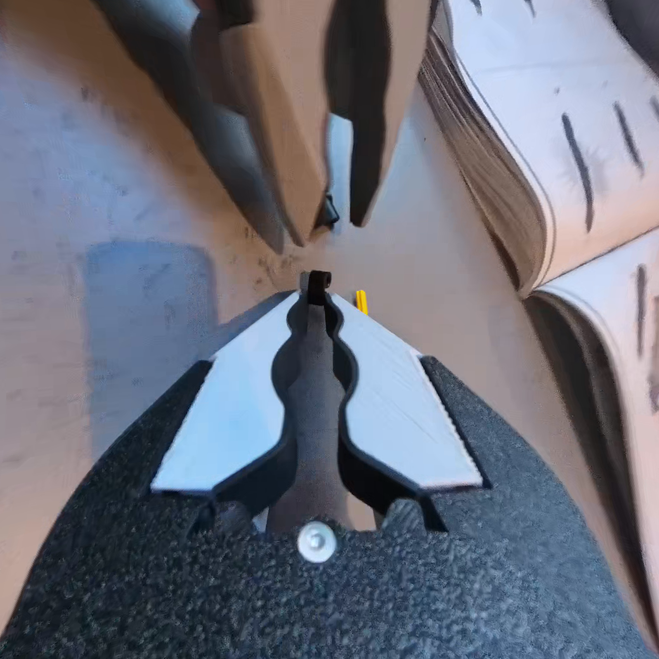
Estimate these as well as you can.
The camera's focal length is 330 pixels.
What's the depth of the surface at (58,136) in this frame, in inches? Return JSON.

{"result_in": 5.1}

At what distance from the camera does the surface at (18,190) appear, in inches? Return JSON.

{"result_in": 4.9}

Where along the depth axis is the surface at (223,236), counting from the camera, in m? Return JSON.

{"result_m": 0.147}

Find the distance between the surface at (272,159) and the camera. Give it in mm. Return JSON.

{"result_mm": 99}

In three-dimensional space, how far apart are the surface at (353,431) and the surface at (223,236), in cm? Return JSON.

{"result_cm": 11.1}

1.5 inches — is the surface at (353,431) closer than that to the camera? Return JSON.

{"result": false}

